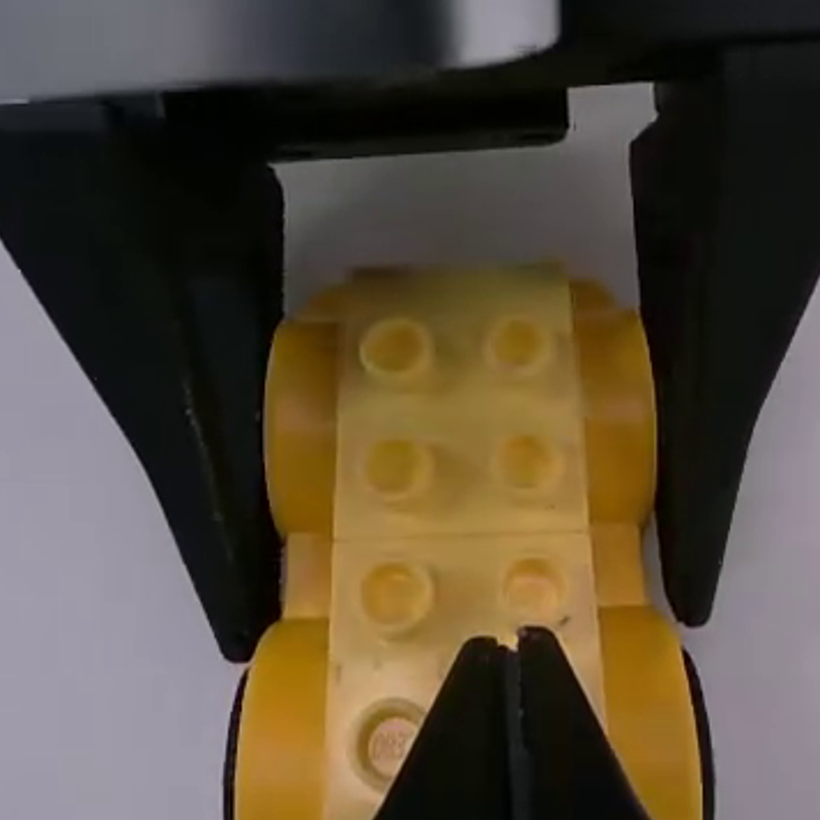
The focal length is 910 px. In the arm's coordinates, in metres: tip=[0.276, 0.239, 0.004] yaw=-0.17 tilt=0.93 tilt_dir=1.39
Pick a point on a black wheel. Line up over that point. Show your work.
Black wheel: pixel (696, 689)
Spot straight below the gripper: (504, 724)
Error right in the image ≈ 0.024 m
Error up in the image ≈ 0.002 m
Image right, in the arm's axes = (cos(yaw), sin(yaw)) = (cos(-0.17), sin(-0.17)) = (0.986, -0.169)
Image up, in the arm's axes = (-sin(yaw), cos(yaw)) = (0.169, 0.986)
Move = error right · image right + error up · image up = 0.024 · (0.986, -0.169) + 0.002 · (0.169, 0.986) = (0.024, -0.002) m
Target = tip + move = (0.276, 0.239) + (0.024, -0.002) = (0.300, 0.237) m
Length of the move = √(0.024² + (-0.002)²) = 0.024 m
Lined up before the move (within 0.02 m)? 0.024 ≥ 0.02, so no
